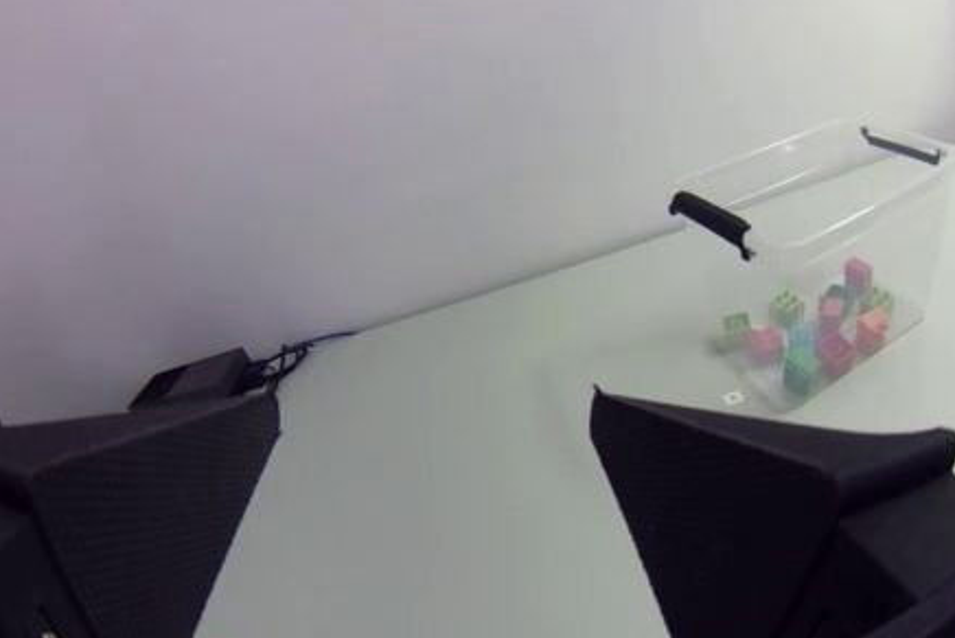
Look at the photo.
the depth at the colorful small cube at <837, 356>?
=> Its depth is about 12.5 inches.
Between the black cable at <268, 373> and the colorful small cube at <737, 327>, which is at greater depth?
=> The black cable is the more distant one.
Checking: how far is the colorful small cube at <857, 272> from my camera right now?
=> Roughly 10.8 inches.
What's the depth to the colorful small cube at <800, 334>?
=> The colorful small cube at <800, 334> sits about 11.9 inches away.
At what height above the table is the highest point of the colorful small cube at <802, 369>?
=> Its top is 2.5 inches up.
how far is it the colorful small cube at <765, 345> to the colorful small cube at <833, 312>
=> The distance is about 4.7 inches.
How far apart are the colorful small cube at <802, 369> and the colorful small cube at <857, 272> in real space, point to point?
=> roughly 3.8 inches
